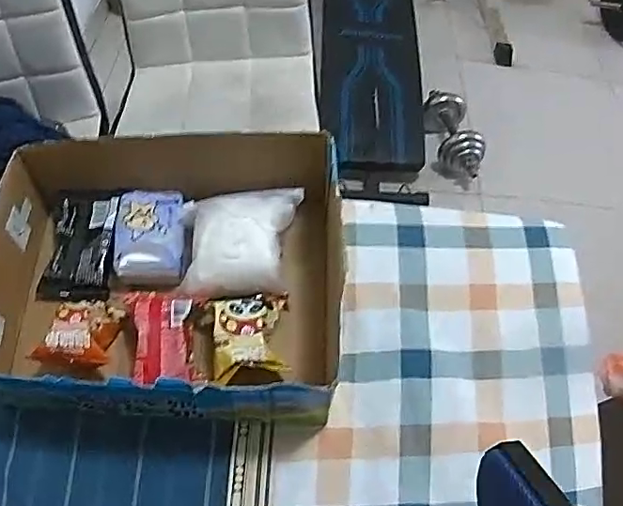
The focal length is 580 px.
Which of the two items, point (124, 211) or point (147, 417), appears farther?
point (124, 211)

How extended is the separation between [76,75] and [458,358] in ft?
2.954

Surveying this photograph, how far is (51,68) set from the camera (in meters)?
1.018

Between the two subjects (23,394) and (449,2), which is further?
(449,2)

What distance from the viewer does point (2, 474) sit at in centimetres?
46.7

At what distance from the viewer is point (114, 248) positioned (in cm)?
57.7

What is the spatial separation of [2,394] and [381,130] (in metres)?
1.214

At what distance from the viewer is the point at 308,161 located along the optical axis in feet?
1.867

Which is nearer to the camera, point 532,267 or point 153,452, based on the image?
point 153,452

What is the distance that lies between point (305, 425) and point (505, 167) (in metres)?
1.280

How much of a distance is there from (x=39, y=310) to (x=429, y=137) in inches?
50.37

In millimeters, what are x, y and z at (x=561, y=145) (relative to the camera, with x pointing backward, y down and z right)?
(-1638, -326, 768)

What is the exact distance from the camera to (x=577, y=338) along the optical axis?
0.549 metres

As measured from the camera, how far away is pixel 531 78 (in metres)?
1.795

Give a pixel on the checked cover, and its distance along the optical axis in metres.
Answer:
[428,487], 0.472 metres

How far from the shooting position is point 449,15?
196.7 centimetres

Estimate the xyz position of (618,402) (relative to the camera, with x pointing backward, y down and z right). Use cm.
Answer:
(-69.8, 19.6, 42.7)

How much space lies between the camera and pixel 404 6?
1.675 metres
